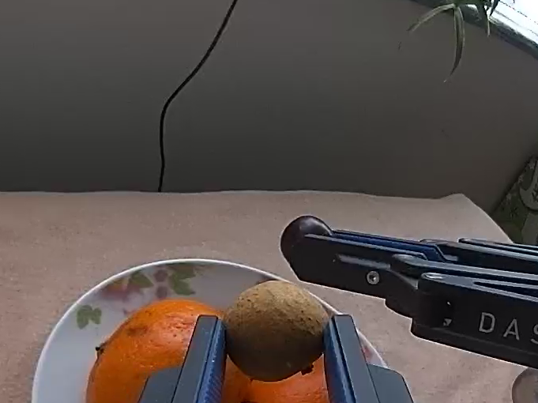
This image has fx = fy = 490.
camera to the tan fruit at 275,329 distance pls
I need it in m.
0.118
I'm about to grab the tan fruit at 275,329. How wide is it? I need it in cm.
2.6
